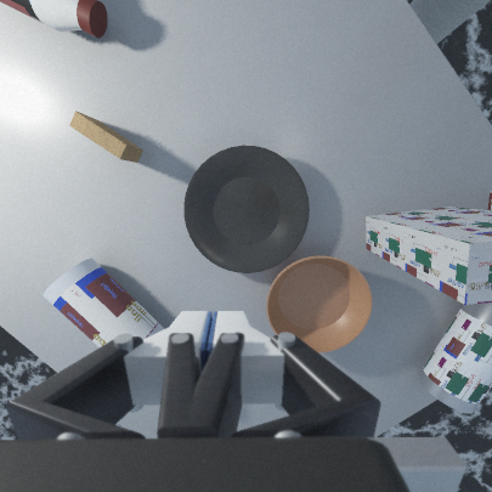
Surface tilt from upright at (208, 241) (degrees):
61
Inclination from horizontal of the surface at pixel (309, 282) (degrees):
0
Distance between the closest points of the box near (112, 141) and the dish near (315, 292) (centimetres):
21.5
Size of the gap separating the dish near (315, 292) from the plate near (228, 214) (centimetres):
0.9
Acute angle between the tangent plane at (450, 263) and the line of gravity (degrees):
0
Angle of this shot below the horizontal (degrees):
78
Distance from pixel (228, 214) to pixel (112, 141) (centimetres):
14.7
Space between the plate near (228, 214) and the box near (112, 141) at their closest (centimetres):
6.9
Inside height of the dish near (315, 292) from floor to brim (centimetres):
3.1
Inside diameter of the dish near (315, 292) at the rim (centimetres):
12.2
